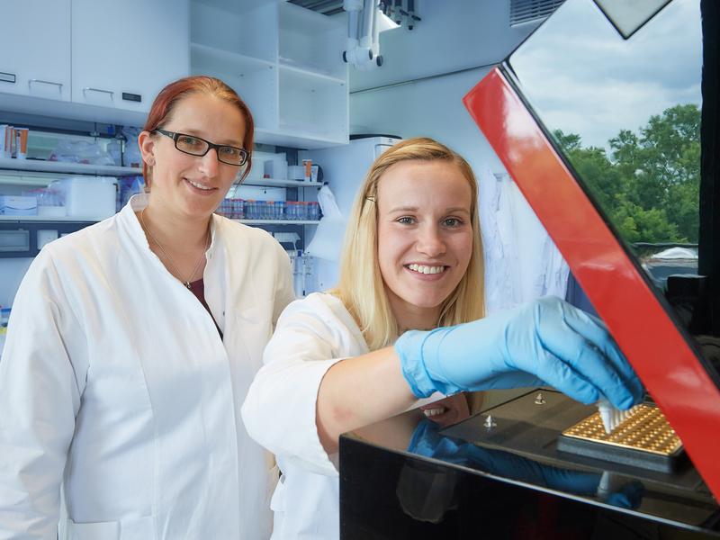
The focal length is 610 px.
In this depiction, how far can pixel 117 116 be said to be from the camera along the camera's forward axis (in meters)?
2.90

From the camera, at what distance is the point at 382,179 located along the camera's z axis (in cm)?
111

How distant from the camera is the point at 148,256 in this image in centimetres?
139

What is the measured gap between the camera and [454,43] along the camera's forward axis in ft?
13.7

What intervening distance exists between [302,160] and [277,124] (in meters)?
0.71

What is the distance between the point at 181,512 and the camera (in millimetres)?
1288

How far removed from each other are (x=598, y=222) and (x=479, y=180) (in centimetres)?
341

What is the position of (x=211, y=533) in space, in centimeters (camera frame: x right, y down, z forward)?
(-32, 57, 132)

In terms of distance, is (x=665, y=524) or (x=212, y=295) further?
(x=212, y=295)

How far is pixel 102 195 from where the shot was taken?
2.77 meters

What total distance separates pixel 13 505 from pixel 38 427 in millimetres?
140

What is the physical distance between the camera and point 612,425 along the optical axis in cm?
60

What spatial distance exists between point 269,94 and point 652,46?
3.26m

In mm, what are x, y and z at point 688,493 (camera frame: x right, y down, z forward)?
(267, 182, 493)

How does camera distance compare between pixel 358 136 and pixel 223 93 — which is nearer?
pixel 223 93

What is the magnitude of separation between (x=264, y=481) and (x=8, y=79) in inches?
77.7

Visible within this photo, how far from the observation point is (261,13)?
3.61 meters

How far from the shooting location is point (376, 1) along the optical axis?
3.33m

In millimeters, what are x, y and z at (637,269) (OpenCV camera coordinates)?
(209, 0, 457)

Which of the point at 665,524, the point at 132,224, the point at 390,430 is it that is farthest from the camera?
the point at 132,224

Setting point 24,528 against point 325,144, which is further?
point 325,144

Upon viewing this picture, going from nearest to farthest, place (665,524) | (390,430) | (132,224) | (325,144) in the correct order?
(665,524)
(390,430)
(132,224)
(325,144)

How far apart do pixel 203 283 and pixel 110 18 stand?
6.13ft
